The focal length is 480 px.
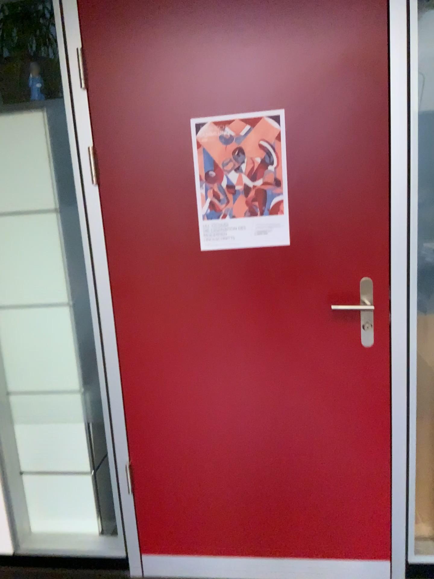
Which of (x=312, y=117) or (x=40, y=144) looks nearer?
(x=312, y=117)

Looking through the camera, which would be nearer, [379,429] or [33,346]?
[379,429]

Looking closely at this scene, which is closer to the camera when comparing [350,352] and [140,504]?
[350,352]

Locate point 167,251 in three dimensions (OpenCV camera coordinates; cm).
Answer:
(-17, -11, 164)

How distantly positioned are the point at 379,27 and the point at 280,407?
4.07ft

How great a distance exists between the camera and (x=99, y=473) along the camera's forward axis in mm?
2010

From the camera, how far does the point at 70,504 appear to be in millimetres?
2020

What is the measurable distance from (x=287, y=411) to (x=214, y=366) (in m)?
0.30

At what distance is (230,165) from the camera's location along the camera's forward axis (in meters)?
1.55

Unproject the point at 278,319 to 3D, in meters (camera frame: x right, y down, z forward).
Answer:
(0.21, 0.12, 1.63)

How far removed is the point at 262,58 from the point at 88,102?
0.57 m

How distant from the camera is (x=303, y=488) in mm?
1737

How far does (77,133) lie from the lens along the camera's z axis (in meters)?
1.59

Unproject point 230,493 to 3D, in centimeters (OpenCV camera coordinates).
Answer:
(5, 77, 178)

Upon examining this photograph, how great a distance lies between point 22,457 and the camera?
1.98 meters

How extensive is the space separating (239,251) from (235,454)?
2.42ft

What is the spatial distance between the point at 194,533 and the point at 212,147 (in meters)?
1.41

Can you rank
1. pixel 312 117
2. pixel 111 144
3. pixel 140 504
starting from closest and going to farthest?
pixel 312 117 < pixel 111 144 < pixel 140 504

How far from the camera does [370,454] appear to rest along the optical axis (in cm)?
168

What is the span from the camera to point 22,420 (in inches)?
77.2

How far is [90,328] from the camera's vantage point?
5.98 feet

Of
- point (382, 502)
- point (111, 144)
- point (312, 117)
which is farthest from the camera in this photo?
point (382, 502)

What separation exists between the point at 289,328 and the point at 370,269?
1.07 feet
